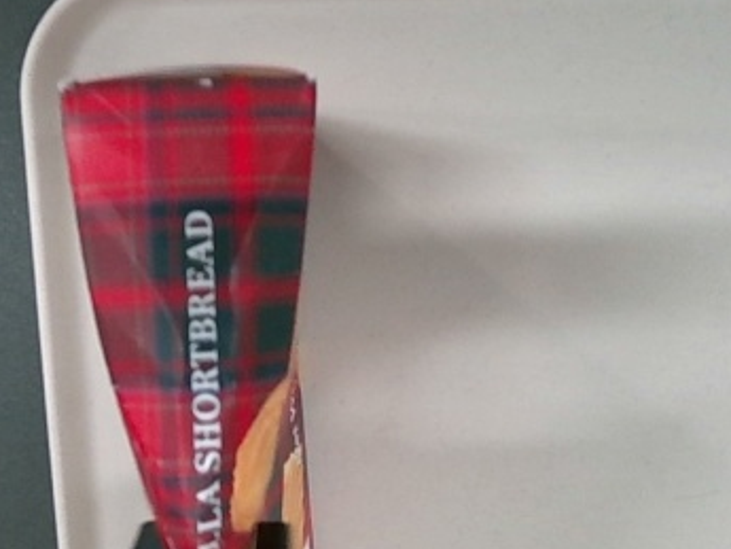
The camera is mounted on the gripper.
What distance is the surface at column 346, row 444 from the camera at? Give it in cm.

From the lens, the surface at column 346, row 444 is about 24.1 centimeters away.

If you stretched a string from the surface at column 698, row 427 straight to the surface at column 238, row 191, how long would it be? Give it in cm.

Taking depth into account, the surface at column 698, row 427 and the surface at column 238, row 191 are 19.0 centimeters apart.

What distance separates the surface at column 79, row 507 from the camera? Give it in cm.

From the viewpoint of this photo, the surface at column 79, row 507 is 22.8 centimeters away.

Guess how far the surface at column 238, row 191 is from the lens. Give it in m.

From the lens, the surface at column 238, row 191 is about 0.127 meters away.

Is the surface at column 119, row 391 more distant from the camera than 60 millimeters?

Yep

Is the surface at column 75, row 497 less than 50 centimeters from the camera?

Yep

